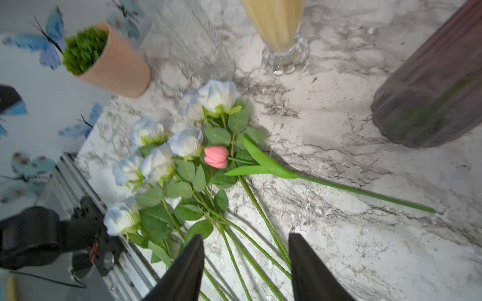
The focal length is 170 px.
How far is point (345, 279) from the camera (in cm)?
22.7
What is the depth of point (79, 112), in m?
0.538
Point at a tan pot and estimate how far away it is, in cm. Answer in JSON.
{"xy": [117, 70], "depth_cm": 37.2}
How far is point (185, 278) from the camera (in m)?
0.072
